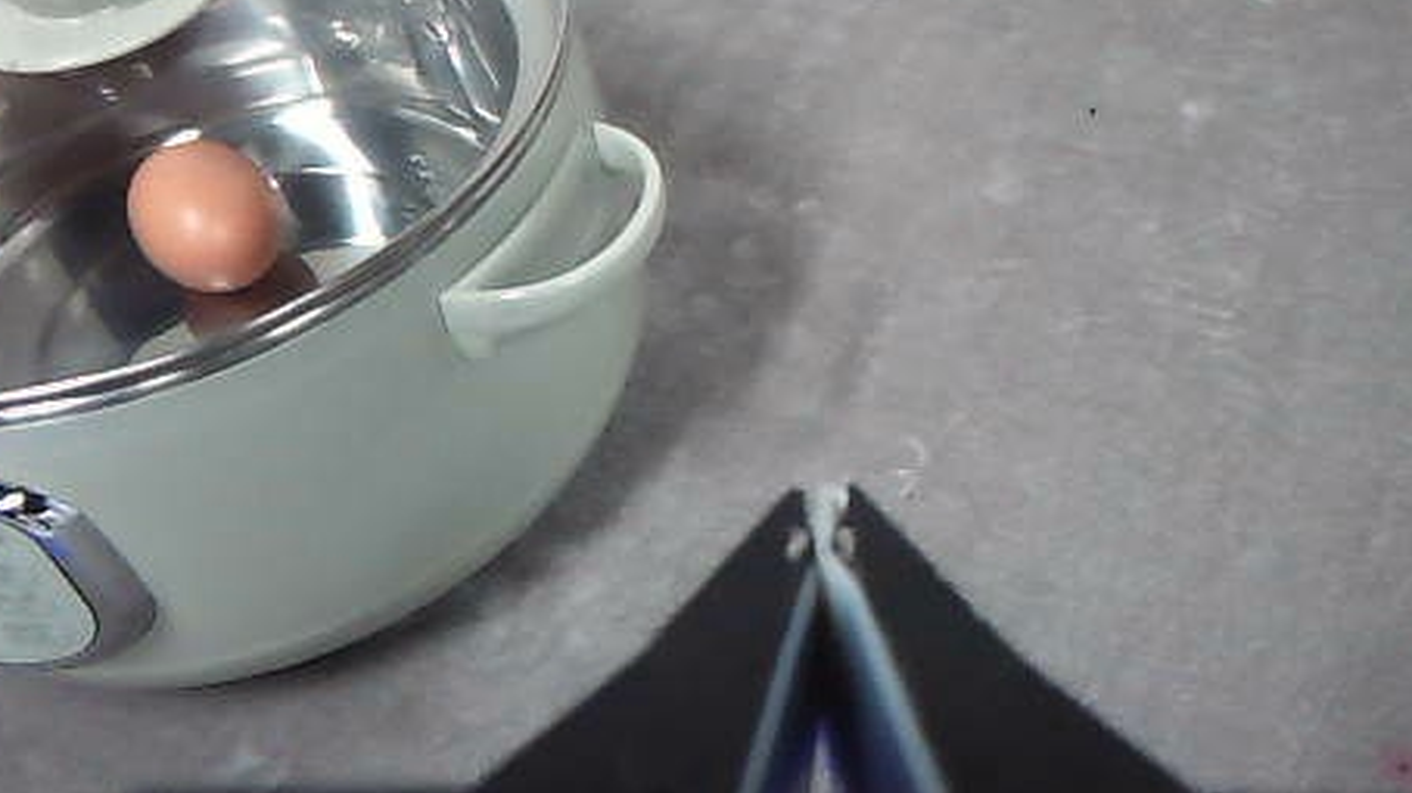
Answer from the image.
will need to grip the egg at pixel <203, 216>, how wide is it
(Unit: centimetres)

4.7 cm

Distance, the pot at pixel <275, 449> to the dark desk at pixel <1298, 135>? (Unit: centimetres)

38.0 cm

